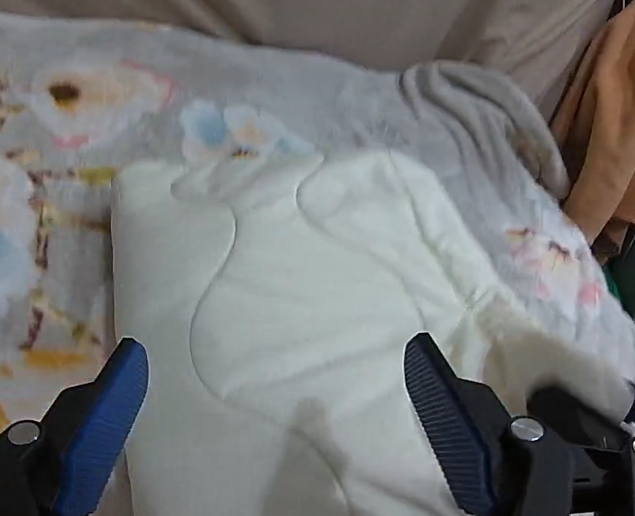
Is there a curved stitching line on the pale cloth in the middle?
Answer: Yes, curved stitching lines run across the pale cloth.
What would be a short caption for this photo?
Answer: Gripper over folded quilted fabric
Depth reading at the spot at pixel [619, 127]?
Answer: Somewhere near 67 cm.
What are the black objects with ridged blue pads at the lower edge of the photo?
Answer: Gripper fingers
